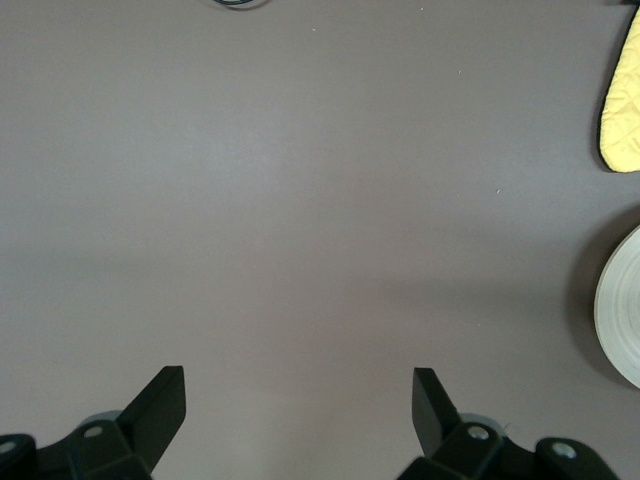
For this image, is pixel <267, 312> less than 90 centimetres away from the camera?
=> yes
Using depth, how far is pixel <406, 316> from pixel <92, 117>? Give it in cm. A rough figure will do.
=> 58 centimetres
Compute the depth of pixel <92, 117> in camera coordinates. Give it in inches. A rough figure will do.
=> 24 inches
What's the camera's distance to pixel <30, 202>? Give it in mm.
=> 631 millimetres
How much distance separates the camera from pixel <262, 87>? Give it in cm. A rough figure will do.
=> 58 centimetres
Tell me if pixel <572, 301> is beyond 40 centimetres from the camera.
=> yes
